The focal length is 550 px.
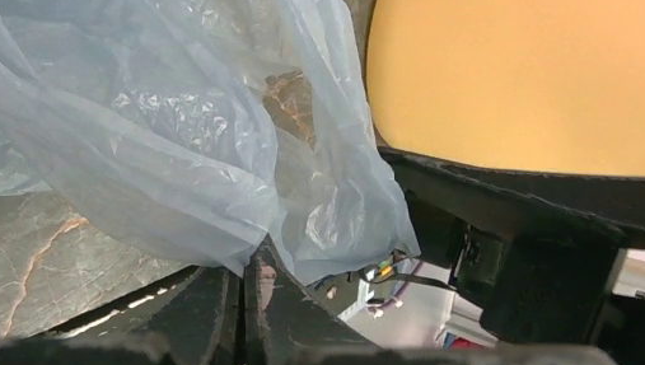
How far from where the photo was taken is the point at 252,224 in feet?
0.418

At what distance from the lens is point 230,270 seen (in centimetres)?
10.9

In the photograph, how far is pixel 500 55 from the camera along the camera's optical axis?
0.374 meters

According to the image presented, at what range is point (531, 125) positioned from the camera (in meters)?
0.378

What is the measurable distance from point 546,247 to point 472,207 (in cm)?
3.3

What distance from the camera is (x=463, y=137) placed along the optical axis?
1.360ft

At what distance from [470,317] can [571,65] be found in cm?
62.4

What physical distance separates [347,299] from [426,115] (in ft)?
0.643

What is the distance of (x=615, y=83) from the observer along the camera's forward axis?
34.1cm

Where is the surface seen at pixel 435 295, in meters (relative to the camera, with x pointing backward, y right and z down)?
(-0.806, 0.156, 0.159)

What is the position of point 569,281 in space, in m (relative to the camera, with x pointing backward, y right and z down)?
(-0.209, 0.087, 0.035)

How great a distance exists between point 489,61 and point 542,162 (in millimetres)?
76

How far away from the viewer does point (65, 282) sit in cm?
24.1

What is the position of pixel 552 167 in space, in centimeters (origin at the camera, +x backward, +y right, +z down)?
(-38.4, 15.0, -1.0)

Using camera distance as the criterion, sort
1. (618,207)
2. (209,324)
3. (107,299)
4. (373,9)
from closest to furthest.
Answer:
(209,324) < (618,207) < (107,299) < (373,9)

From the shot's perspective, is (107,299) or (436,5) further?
(436,5)

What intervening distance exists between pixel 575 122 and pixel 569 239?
0.579 ft

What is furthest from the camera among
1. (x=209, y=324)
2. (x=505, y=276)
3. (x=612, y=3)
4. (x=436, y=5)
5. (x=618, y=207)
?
(x=436, y=5)

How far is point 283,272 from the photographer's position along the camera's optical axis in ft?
0.350

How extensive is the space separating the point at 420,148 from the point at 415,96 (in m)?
0.049

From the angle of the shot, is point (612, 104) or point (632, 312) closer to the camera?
point (632, 312)

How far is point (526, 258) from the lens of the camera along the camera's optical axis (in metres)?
0.228

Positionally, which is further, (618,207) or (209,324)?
(618,207)
